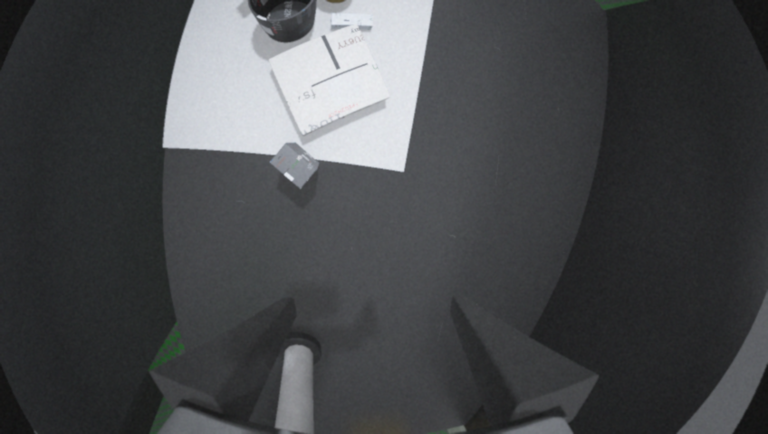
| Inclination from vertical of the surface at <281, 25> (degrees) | 1 |
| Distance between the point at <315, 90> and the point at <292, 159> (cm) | 10.9 |
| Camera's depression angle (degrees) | 69 |
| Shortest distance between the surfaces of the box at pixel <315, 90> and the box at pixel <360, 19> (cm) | 0.5 |
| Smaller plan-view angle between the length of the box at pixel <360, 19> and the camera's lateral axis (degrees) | 0 |
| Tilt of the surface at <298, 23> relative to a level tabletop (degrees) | 89 |
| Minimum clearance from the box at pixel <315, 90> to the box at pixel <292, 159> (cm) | 1.5 |
